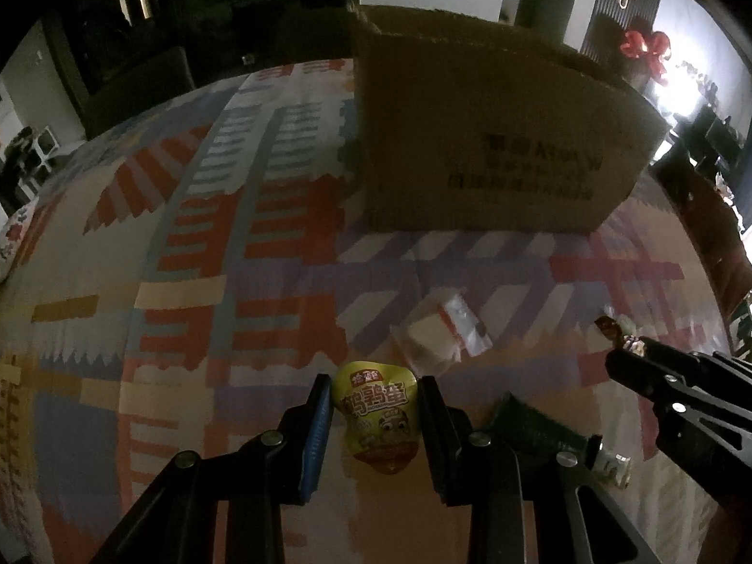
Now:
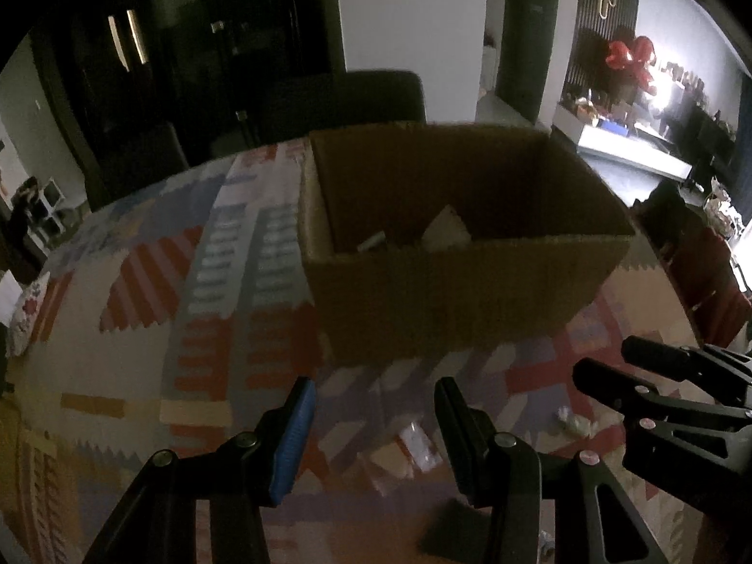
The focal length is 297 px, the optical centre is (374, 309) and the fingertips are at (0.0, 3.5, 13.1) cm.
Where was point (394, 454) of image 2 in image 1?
[436, 328]
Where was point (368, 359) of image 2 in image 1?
[400, 225]
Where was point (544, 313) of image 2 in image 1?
[587, 194]
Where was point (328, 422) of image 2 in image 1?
[350, 293]
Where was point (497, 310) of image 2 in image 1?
[548, 168]
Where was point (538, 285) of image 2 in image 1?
[589, 142]
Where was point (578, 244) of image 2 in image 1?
[627, 99]
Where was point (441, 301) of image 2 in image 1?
[501, 123]
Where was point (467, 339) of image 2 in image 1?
[508, 217]
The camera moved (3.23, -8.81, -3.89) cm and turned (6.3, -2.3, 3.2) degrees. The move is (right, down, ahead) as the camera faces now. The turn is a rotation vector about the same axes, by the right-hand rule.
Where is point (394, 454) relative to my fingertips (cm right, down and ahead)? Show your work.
Same point in image 1: (436, 328)
Lens distortion: too large to triangulate
Depth by eye: about 22.1 cm
Right of the camera: about 1.6 cm
Down from the camera: about 11.8 cm
Offset = (right, down, depth) - fingertips = (1.6, 11.8, 22.1) - (0.0, 3.5, 13.1) = (1.6, 8.3, 9.0) cm
Between the fingers? no
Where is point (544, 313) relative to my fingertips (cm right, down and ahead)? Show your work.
Same point in image 1: (587, 194)
Lens distortion: too large to triangulate
Depth by eye: about 22.1 cm
Right of the camera: about 14.3 cm
Down from the camera: about 0.4 cm
Offset = (right, down, depth) - fingertips = (14.3, 0.4, 22.1) - (0.0, 3.5, 13.1) = (14.3, -3.1, 9.0) cm
Between the fingers? no
